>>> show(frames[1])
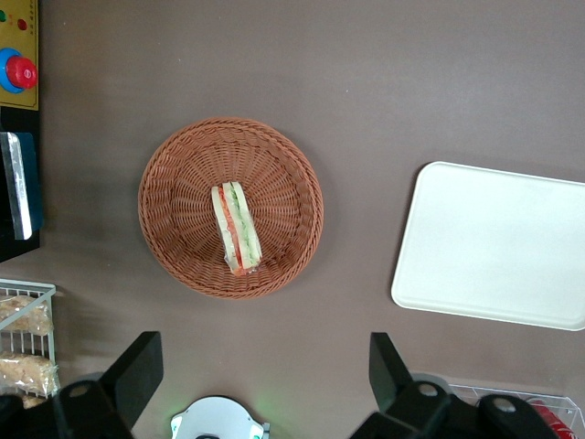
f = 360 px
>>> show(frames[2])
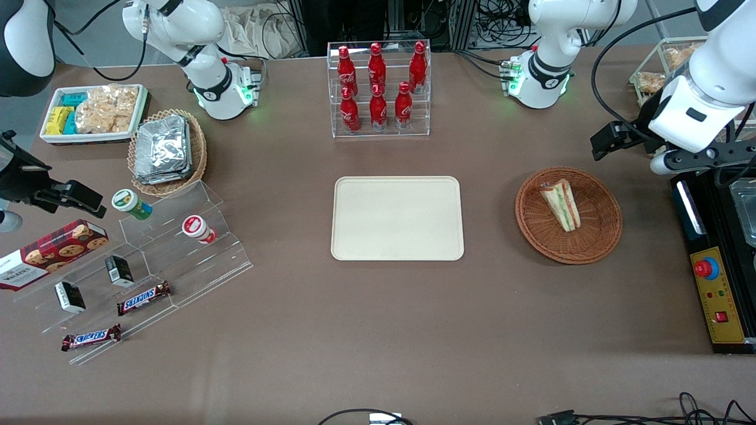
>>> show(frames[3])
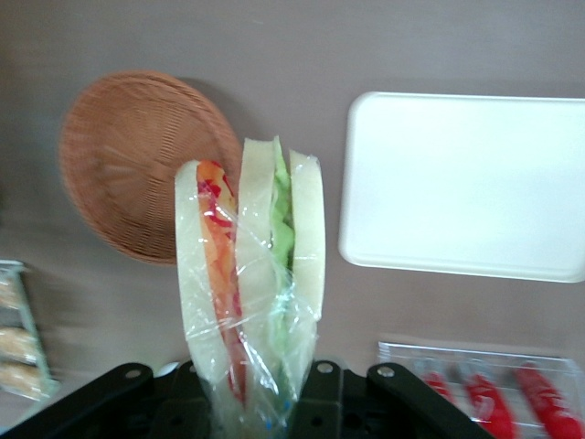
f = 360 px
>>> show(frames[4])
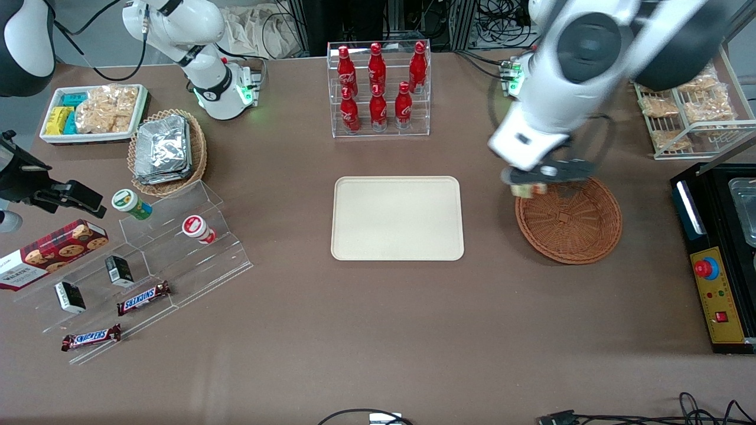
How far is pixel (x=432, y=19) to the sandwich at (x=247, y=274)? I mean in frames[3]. 47.7 cm
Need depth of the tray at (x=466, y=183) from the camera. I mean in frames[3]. 51.8 cm
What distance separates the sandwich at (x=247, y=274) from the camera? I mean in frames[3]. 11.9 cm
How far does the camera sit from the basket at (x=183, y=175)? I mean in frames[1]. 58.7 cm
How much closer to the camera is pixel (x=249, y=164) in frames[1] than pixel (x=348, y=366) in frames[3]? 9.1 cm
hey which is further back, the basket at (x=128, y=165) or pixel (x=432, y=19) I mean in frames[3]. the basket at (x=128, y=165)
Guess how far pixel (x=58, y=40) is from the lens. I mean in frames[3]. 52.8 cm
